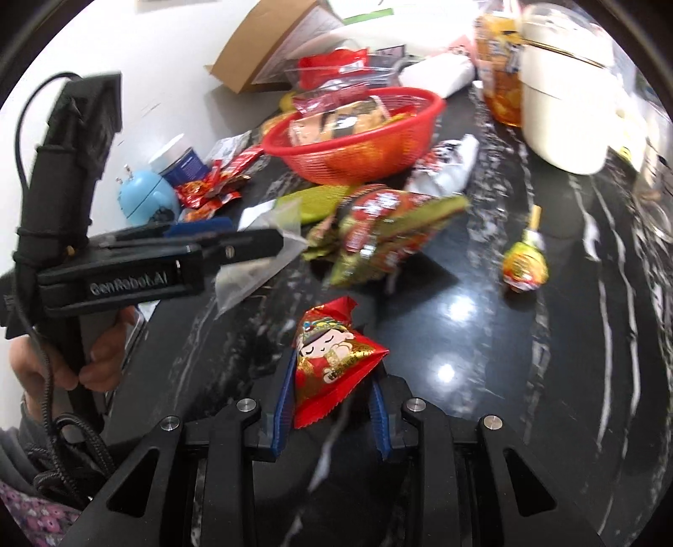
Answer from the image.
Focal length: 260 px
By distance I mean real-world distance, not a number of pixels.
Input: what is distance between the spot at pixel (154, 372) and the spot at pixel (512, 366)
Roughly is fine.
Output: That's roughly 11 inches.
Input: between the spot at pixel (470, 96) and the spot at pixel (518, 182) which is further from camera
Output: The spot at pixel (470, 96) is further away.
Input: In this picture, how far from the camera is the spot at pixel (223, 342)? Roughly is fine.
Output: Looks like 7 inches.
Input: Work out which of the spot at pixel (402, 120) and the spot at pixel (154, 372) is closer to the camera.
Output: Looks like the spot at pixel (402, 120).
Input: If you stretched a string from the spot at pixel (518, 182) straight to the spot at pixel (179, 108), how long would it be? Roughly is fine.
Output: Somewhere around 21 inches.
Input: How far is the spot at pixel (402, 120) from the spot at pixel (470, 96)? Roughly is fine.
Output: Around 11 inches, point to point.
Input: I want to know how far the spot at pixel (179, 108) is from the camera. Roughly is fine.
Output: The camera is 14 inches from the spot at pixel (179, 108).
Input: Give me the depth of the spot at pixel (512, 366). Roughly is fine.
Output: Depth: 4 inches.
